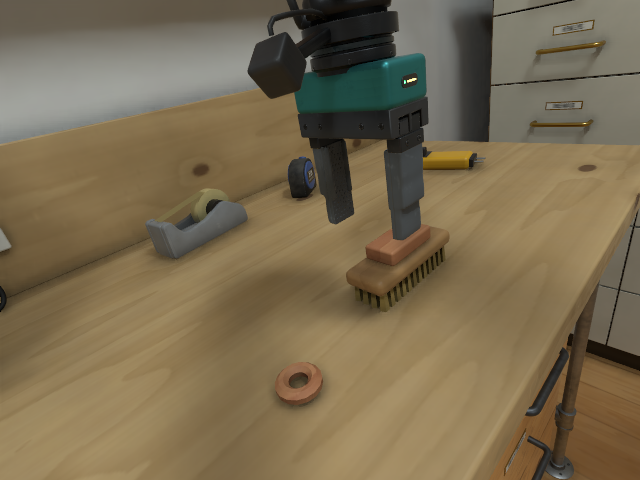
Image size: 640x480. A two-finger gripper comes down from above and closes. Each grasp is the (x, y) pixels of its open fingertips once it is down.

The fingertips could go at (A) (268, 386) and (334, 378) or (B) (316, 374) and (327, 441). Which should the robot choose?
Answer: A

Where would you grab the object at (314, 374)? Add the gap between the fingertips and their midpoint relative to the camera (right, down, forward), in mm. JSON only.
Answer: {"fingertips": [[263, 399], [335, 375]], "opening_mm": 59, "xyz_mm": [-16, 116, 284]}

